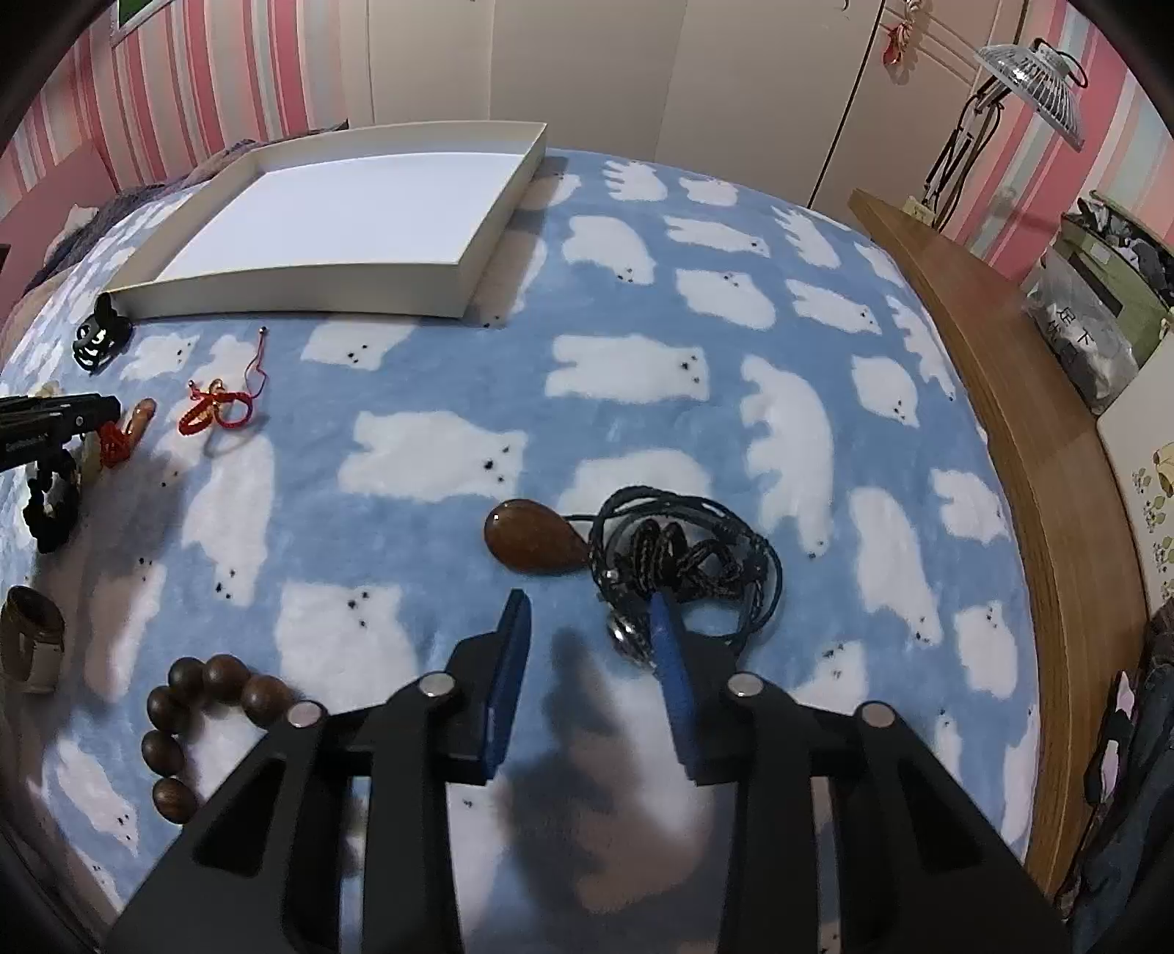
camera-nearest of the white tray at (381,220) and the brown teardrop pendant at (527,538): the brown teardrop pendant
the brown teardrop pendant at (527,538) real width: 33 millimetres
Euclidean distance the brown teardrop pendant at (527,538) to the white tray at (381,220): 257 millimetres
